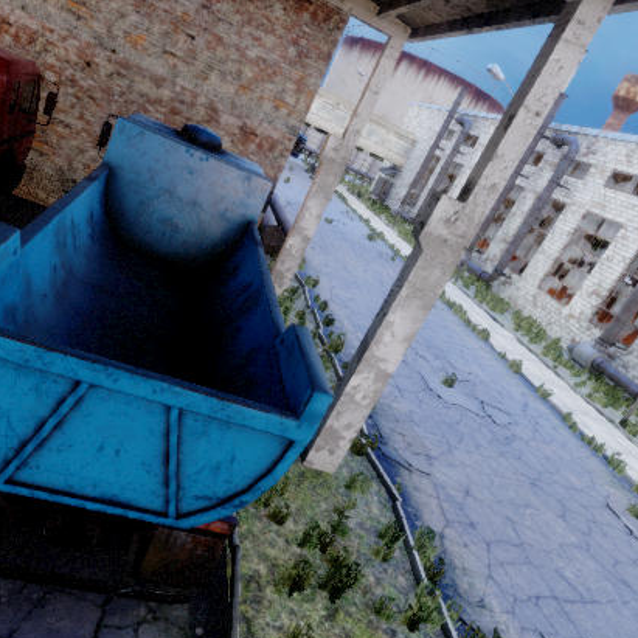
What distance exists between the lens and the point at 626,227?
26635 mm

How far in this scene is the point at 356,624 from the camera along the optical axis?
6.33 m

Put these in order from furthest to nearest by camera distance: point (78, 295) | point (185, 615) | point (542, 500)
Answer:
point (542, 500)
point (78, 295)
point (185, 615)

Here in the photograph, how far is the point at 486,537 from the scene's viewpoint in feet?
30.2

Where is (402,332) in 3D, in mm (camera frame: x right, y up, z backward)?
(1238, -186, -7664)

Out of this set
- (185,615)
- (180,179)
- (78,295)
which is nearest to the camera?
(185,615)

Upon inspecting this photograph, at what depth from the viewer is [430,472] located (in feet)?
32.9

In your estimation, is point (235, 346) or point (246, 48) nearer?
point (235, 346)

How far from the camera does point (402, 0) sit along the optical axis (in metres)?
10.3

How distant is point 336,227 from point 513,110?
2344 centimetres

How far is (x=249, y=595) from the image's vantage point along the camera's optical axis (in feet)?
19.5

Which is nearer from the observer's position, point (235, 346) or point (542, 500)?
point (235, 346)

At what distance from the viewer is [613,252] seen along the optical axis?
2685 cm

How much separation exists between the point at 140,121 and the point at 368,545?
26.1 feet

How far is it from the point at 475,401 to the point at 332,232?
51.0 feet

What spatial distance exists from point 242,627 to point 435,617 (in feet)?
8.72

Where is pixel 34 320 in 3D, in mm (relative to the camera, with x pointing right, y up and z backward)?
(-2873, -9, -4815)

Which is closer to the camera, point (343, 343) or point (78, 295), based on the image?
point (78, 295)

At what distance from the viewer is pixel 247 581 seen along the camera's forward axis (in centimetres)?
609

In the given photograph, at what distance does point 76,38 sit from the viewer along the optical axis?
11284 mm

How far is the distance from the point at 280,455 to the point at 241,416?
54 centimetres

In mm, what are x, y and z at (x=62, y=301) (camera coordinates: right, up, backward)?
(-2995, 207, -5576)

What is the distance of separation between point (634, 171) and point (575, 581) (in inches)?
982
